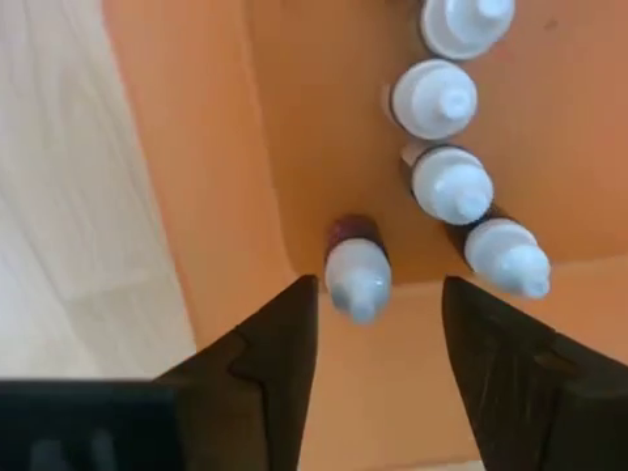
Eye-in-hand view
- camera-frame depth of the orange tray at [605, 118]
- 132 mm
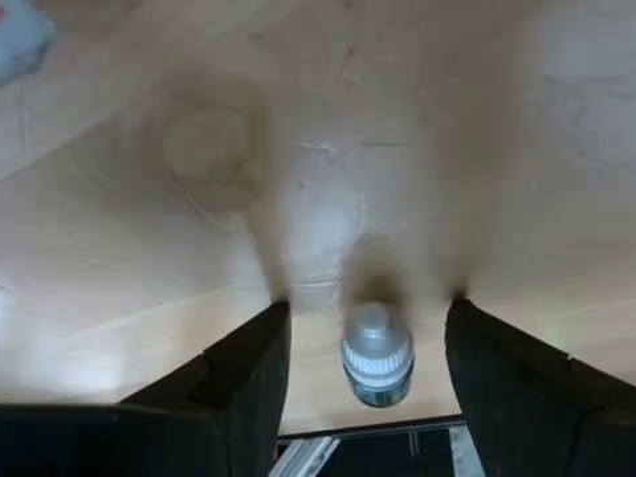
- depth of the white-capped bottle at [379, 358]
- 101 mm
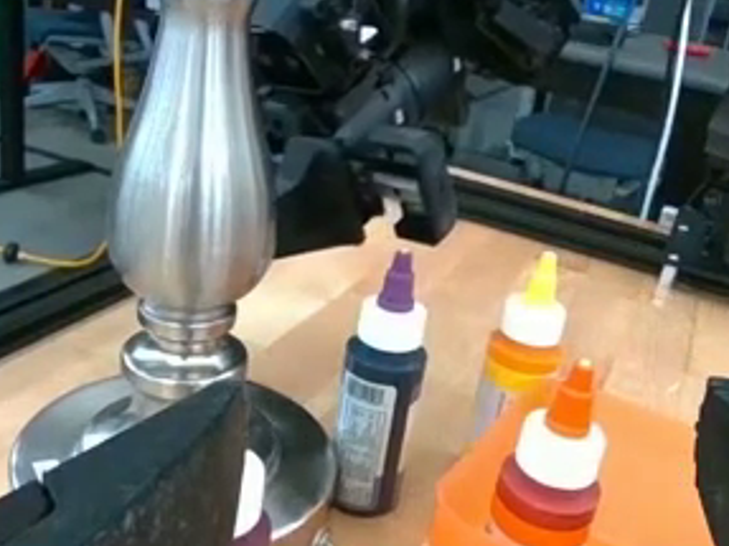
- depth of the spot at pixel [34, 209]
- 2639 mm
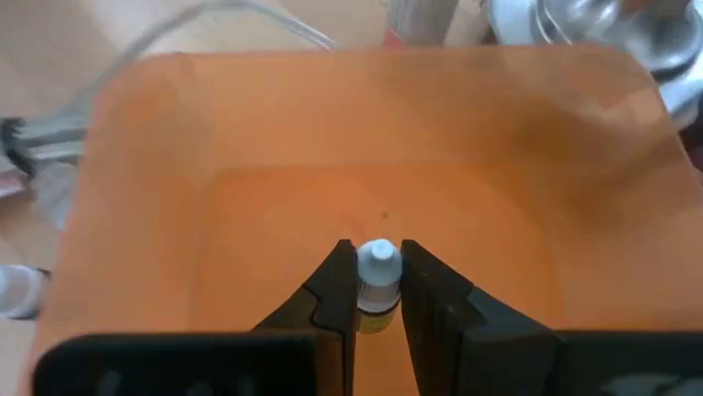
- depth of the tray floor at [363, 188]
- 180 mm
